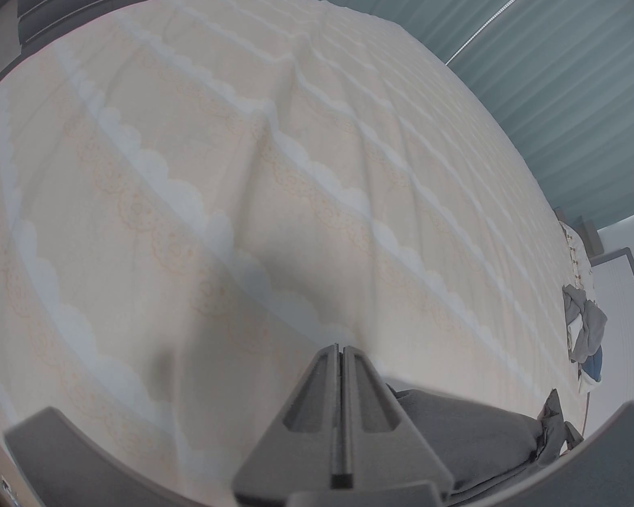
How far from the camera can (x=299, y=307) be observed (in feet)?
0.334

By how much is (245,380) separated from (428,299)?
0.126 metres

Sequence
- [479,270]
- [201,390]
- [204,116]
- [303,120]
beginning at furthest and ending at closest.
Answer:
1. [479,270]
2. [303,120]
3. [204,116]
4. [201,390]

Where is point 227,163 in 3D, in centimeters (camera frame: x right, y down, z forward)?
(-5.1, -4.9, 10.7)

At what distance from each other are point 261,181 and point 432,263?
135mm

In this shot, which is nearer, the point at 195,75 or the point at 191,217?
the point at 191,217

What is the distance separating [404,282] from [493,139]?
2.122 feet

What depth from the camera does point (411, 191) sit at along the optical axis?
0.165 meters

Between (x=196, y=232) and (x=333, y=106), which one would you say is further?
(x=333, y=106)

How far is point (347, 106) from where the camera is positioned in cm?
16.9

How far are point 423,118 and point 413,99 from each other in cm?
4.5

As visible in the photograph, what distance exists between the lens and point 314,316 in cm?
10.3

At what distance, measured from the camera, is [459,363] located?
0.132m

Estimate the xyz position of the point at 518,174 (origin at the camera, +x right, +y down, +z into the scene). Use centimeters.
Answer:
(64.8, -25.4, 46.7)

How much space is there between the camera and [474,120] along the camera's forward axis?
40.0cm

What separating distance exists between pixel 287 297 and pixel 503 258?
279 millimetres

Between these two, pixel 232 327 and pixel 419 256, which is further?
pixel 419 256

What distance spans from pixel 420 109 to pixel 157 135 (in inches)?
12.61

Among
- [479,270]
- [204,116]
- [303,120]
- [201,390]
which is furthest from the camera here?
[479,270]

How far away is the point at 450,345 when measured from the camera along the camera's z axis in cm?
13.3

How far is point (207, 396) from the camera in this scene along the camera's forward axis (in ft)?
0.242

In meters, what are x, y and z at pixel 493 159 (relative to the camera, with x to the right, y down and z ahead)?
(0.390, -0.209, 0.343)

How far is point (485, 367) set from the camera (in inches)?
5.61
